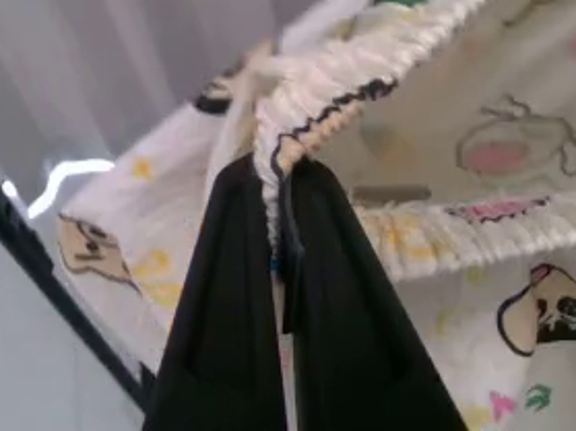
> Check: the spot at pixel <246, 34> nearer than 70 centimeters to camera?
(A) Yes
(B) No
B
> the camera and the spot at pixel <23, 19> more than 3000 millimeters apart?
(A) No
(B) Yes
A
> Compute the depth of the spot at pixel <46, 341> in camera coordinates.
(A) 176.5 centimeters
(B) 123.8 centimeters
B
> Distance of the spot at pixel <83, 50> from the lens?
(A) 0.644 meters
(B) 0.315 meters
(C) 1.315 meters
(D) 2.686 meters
C
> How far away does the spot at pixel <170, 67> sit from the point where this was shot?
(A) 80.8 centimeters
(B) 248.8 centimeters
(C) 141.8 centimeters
C
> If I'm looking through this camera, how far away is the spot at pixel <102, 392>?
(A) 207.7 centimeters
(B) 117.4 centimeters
B
